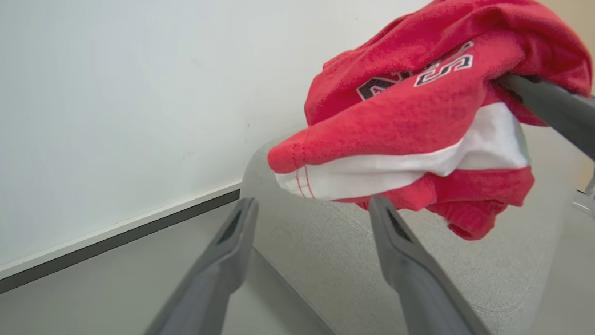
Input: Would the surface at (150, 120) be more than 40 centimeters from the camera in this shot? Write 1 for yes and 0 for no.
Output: 1
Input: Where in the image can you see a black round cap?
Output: This image doesn't seem to have a black round cap in it.
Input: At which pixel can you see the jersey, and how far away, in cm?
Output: (425, 108), 13.2 centimeters
